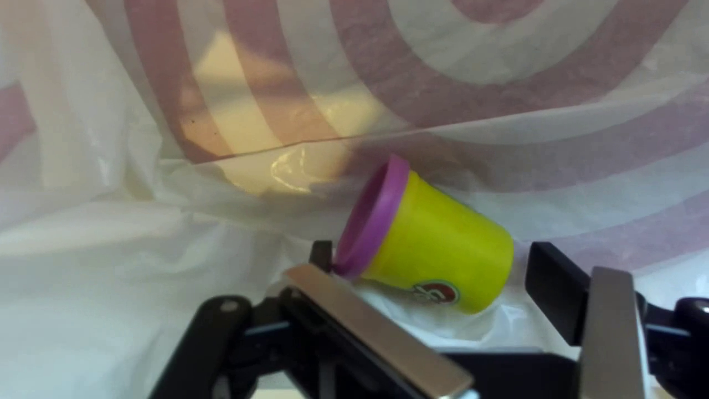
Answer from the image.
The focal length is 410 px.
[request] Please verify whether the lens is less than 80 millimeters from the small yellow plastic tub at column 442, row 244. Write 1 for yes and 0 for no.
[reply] 0
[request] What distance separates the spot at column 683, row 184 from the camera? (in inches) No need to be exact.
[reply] It's roughly 6 inches from the lens.
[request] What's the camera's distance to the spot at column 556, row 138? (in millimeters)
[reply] Roughly 157 millimeters.
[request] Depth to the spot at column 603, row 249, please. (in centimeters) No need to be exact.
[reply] 17 centimeters or so.
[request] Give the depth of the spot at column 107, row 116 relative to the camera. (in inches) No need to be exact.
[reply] 7 inches from the camera.
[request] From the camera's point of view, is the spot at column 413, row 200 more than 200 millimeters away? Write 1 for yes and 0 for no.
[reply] 0
